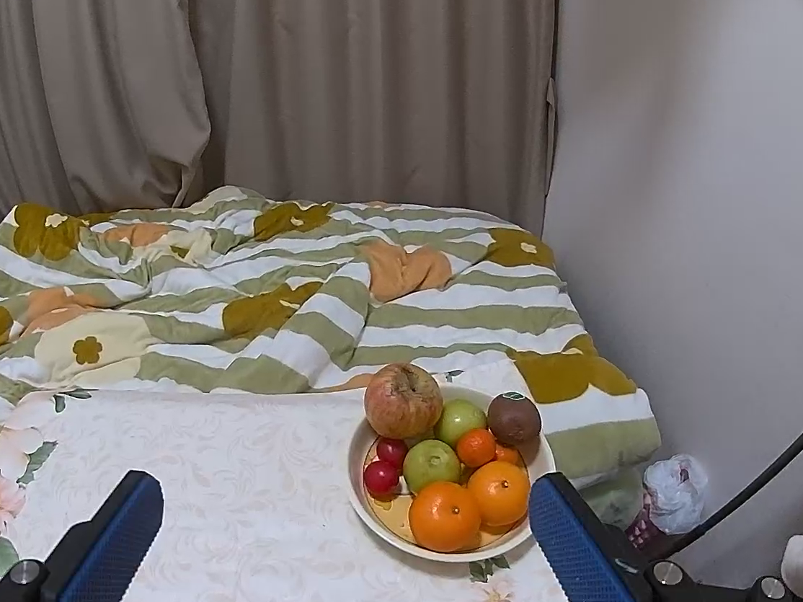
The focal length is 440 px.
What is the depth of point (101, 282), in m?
0.98
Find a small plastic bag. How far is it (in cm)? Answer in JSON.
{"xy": [673, 484], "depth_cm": 64.0}
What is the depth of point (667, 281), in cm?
73.8
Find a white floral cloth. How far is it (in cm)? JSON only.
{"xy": [282, 582], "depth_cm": 33.4}
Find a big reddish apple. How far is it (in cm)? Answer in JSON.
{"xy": [402, 400], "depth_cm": 37.6}
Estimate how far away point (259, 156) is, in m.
1.37
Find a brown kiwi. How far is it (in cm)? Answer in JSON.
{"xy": [514, 417], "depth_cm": 37.6}
